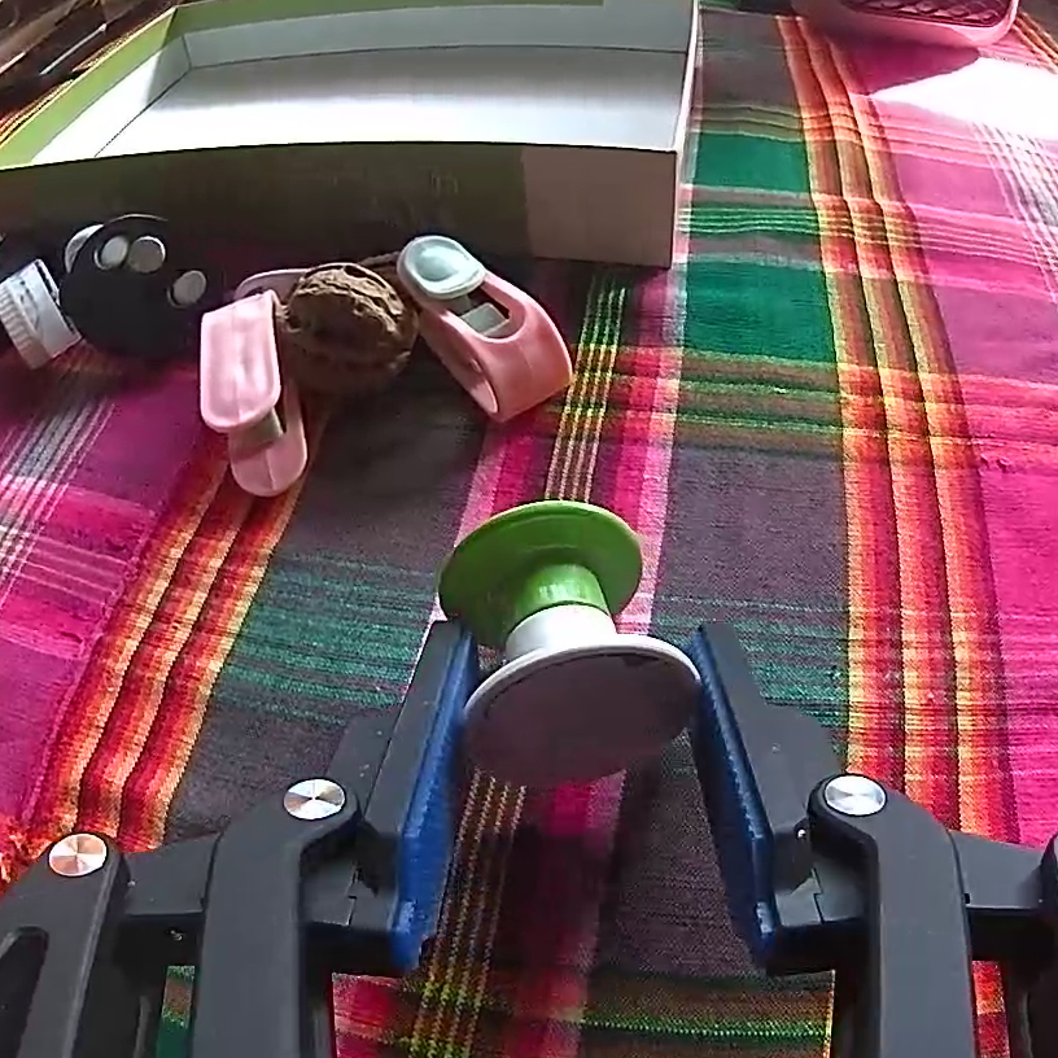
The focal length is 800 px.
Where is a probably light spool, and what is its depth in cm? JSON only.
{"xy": [581, 702], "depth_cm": 10.1}
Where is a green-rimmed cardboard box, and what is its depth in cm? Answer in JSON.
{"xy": [495, 112], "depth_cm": 26.5}
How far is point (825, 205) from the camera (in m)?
0.224
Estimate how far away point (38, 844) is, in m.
0.110
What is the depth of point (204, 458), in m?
0.169
